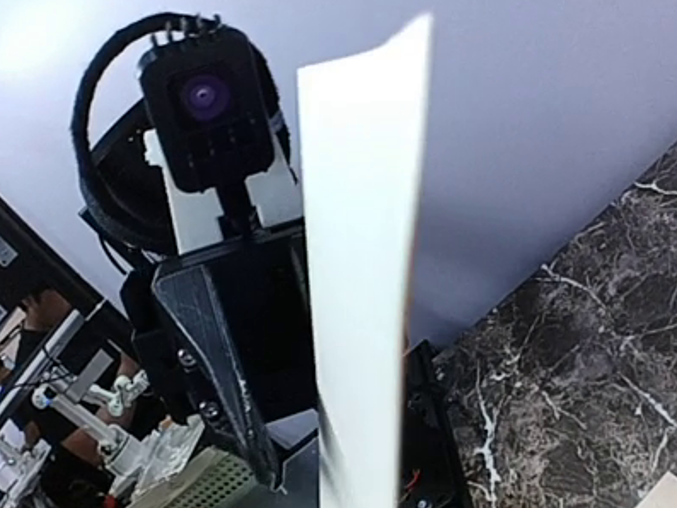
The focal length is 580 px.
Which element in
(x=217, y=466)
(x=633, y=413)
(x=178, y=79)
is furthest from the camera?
(x=217, y=466)

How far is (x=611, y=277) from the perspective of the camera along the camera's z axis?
22.82 inches

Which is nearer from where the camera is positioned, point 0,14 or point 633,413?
point 633,413

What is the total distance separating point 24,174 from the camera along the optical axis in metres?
0.719

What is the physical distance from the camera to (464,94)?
0.686 metres

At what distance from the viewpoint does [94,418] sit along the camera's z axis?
50.88 inches

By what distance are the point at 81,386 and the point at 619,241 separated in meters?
0.849

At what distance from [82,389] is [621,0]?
1.010 meters

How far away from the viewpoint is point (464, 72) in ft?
2.226

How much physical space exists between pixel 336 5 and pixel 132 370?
0.956 metres

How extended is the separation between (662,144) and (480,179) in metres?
0.267

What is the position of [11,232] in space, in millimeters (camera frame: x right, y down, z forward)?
(-460, -29, 734)

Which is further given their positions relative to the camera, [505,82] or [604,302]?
[505,82]

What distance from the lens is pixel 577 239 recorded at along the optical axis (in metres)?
0.689

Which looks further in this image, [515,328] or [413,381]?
[413,381]

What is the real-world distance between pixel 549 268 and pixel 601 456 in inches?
12.19

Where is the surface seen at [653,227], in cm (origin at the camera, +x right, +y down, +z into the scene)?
(34.6, -2.9, 57.8)

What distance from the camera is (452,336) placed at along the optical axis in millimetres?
783

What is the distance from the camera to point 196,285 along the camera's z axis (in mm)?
186

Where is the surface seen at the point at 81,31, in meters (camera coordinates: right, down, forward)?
(-0.330, -0.279, 0.657)

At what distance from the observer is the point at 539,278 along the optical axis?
0.696 m

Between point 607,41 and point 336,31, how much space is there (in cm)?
34.8

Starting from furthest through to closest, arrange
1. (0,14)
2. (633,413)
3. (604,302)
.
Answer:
(0,14) → (604,302) → (633,413)
